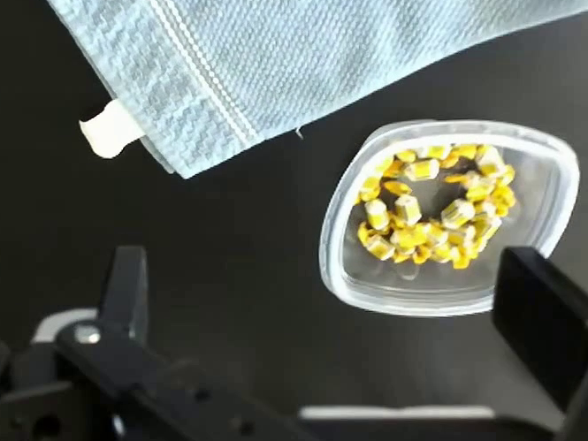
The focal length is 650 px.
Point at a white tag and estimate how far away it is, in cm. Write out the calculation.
Location: (111, 130)
Edge pixels: (89, 144), (131, 116)
Apparent size = √((131 − 89)² + (144 − 116)²) = 50 px
Actual size ≈ 3.8 cm
Distance = focal length × actual size ÷ apparent size = 650 × 3.8 ÷ 50 = 49.4 cm
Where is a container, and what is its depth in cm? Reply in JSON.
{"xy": [419, 304], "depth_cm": 56.6}
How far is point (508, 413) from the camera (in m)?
0.705
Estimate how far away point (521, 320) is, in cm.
15.0
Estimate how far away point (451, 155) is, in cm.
49.0
